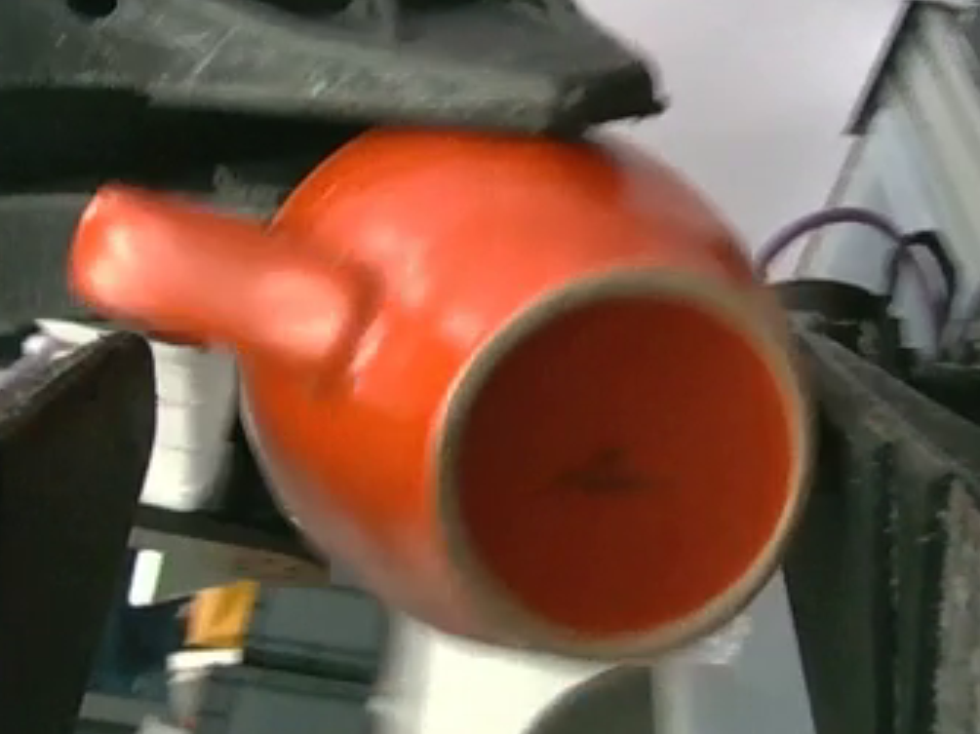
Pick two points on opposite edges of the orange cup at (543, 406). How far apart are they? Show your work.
Actual span ≈ 6.4 cm
Edges: (316, 170), (736, 606)
Span in pixels = √((736 - 316)² + (606 - 170)²) = 605 px
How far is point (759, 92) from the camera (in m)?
0.70
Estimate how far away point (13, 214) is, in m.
0.17
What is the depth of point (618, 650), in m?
0.11
